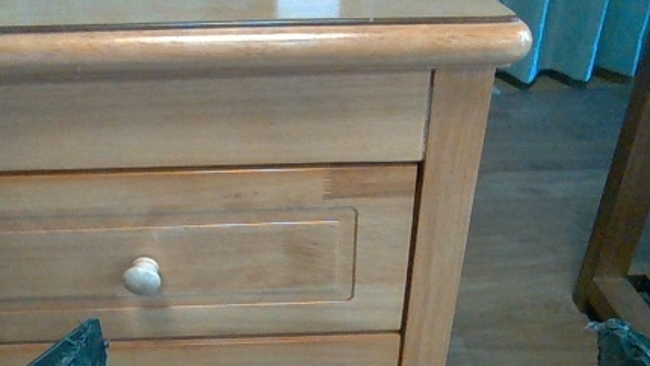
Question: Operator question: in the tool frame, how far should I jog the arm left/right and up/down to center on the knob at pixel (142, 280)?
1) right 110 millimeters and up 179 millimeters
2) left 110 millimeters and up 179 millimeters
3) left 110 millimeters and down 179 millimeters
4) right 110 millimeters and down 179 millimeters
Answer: 3)

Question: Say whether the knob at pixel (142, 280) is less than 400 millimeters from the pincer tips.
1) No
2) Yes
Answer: 2)

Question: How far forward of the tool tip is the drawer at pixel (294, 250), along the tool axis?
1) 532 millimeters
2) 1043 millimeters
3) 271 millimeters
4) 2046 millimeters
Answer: 3)

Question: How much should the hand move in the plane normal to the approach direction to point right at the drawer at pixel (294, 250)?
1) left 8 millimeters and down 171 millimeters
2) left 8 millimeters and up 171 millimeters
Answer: 1)

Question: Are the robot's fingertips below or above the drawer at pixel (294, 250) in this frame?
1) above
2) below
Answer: 2)

